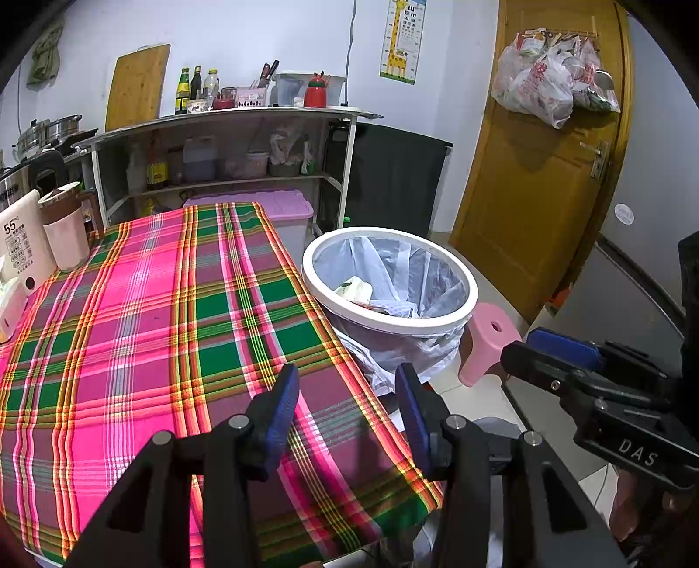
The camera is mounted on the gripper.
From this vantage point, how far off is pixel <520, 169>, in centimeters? 104.6 centimeters
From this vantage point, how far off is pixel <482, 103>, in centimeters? 111.8 centimeters
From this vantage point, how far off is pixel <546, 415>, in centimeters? 64.0 centimeters
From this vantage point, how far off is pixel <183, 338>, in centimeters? 22.4 centimeters
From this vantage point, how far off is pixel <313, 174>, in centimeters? 119.7 centimeters
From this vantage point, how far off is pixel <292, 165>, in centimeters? 113.0 centimeters
